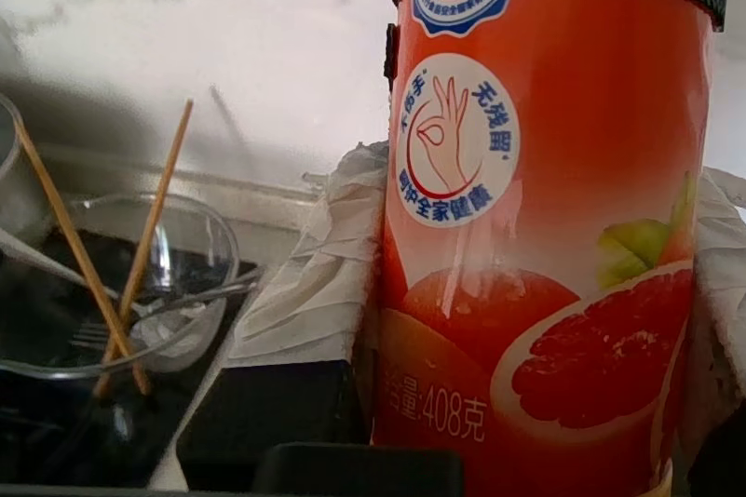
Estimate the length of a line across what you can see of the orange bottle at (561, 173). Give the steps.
Physical size: about 5.1 cm
Opposite edges: (388, 159), (696, 184)
Size in pixels = sqrt((696 - 388)^2 + (184 - 159)^2) = 309 px
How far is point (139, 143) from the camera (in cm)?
60.6
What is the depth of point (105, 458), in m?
0.412
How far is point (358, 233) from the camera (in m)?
0.112
